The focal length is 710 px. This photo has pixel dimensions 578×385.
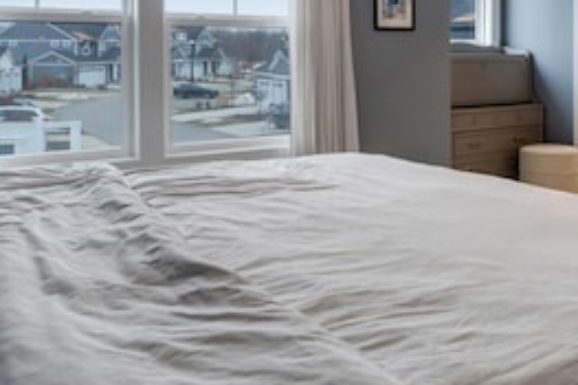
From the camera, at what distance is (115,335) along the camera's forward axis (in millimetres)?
1100

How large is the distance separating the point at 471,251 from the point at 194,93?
2.75 m

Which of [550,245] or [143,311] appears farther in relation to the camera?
[550,245]

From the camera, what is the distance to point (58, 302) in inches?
48.9

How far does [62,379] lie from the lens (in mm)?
945

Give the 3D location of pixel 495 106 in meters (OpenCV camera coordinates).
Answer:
(1.55, -0.63, 5.12)

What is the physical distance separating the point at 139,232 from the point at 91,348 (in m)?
0.53

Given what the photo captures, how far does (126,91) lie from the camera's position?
12.5 ft

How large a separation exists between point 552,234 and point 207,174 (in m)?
1.24

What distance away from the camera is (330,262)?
1.45 m

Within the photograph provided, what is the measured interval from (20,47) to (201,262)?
2.69m

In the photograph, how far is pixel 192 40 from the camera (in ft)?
12.9

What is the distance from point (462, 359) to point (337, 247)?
0.61 m

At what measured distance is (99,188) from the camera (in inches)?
81.3

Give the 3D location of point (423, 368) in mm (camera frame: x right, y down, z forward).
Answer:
(181, 231, 962)

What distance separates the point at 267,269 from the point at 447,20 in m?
3.42

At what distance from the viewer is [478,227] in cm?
164

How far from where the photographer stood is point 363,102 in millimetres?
4269

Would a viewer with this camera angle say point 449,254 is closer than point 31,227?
Yes

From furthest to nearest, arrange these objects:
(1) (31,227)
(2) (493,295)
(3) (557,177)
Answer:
1. (3) (557,177)
2. (1) (31,227)
3. (2) (493,295)

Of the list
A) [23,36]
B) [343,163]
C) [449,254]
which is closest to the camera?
[449,254]

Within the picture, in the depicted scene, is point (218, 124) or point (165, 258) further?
point (218, 124)

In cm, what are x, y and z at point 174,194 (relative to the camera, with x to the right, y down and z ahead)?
(-32, 0, 221)
